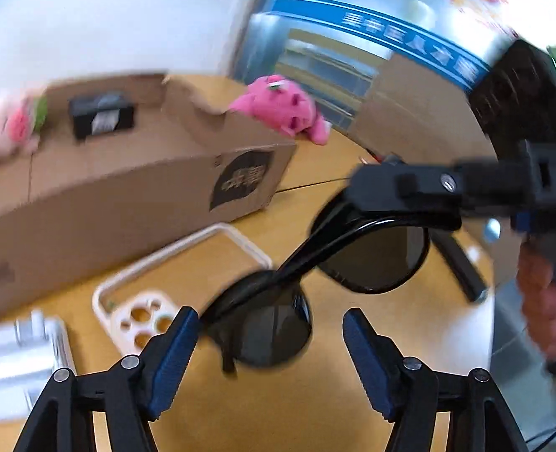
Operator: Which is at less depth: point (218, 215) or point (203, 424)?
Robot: point (203, 424)
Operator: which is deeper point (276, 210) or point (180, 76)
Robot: point (180, 76)
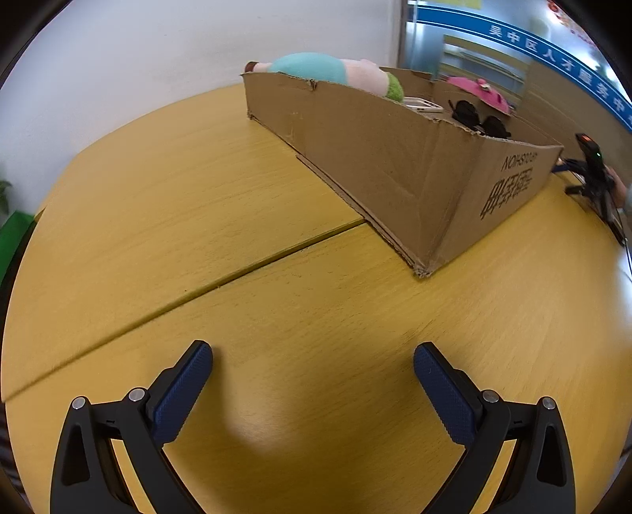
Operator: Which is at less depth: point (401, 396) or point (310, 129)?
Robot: point (401, 396)
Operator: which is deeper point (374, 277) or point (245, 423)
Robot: point (374, 277)
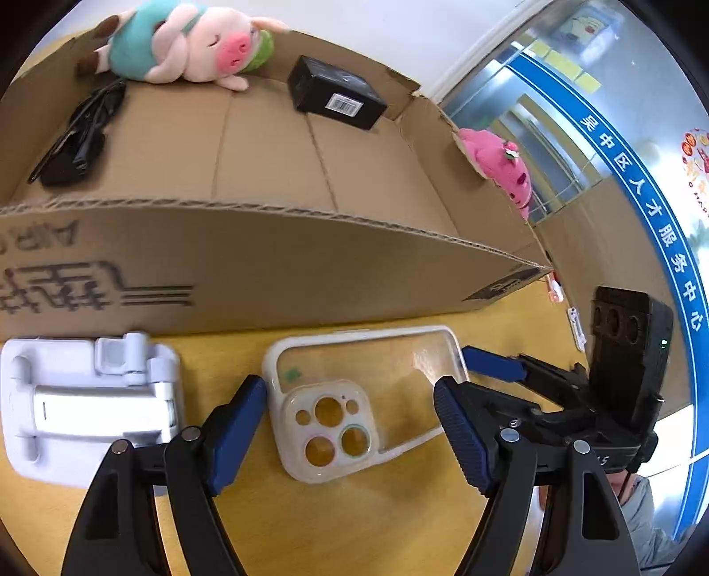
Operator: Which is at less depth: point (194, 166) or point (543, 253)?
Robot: point (194, 166)
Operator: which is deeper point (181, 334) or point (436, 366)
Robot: point (436, 366)
